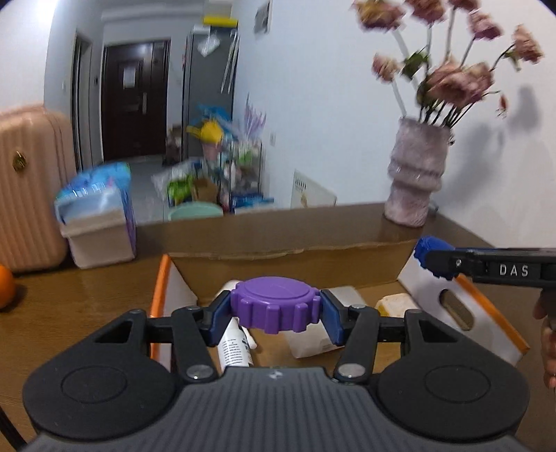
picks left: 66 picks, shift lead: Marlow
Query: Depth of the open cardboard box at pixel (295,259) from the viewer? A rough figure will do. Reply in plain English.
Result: Roughly 29 centimetres.
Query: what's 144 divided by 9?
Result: 16
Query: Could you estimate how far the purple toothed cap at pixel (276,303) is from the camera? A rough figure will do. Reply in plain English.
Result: Close to 12 centimetres.
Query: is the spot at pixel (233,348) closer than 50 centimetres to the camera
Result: yes
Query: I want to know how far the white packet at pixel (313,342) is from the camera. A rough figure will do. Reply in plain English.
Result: It's 22 centimetres away.
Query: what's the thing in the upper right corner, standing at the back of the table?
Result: It's a vase holding pinkish flowers.
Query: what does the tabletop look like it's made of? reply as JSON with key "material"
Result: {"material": "wood or wood-look laminate"}
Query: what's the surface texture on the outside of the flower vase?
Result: It has a bumpy, faceted relief texture.
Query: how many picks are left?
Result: 66 picks
